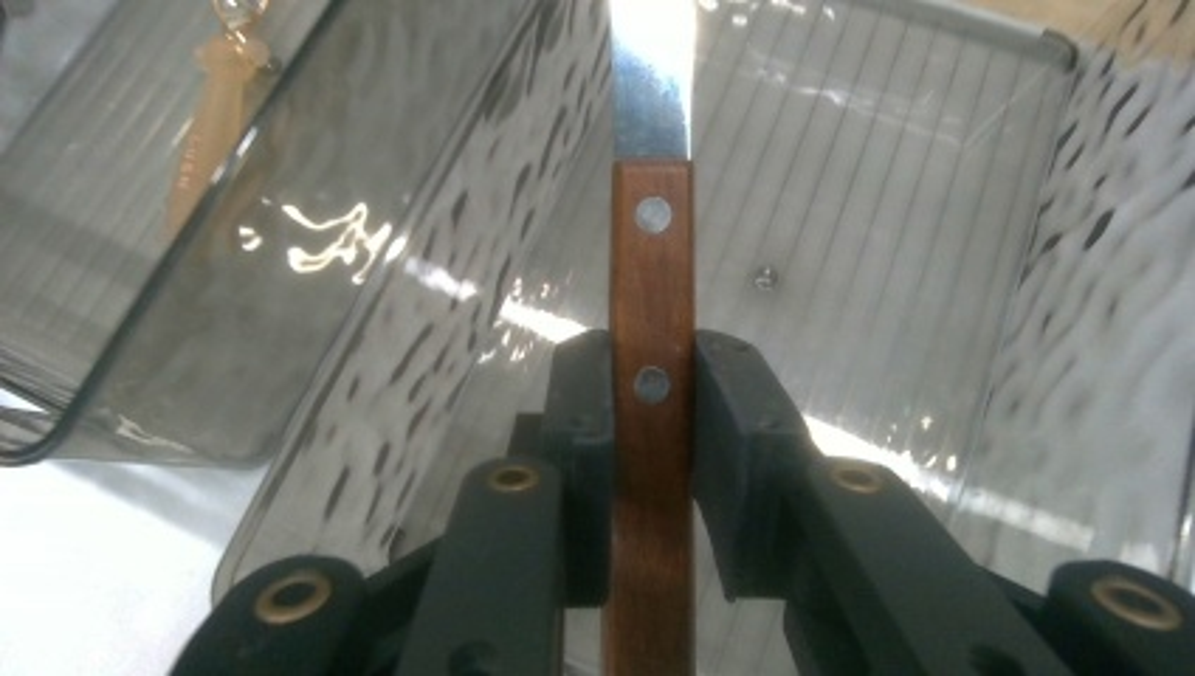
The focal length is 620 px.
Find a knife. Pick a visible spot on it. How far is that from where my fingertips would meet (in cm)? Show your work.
Where the fingertips would meet: at (645, 374), depth ≈ 11.2 cm
Knife: at (644, 43), depth ≈ 8.8 cm
Forward = object depth − fingertip depth = 8.8 − 11.2 = -2.4 cm
Right of the fingertips ≈ -0.2 cm
Down from the fingertips ≈ -4.9 cm
Distance = √(forward² + right² + down²) = √((-2.4)² + (-0.2)² + (-4.9)²) = 5.5 cm
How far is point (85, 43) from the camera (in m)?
0.231
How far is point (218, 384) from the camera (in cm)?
15.2
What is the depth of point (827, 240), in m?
0.201
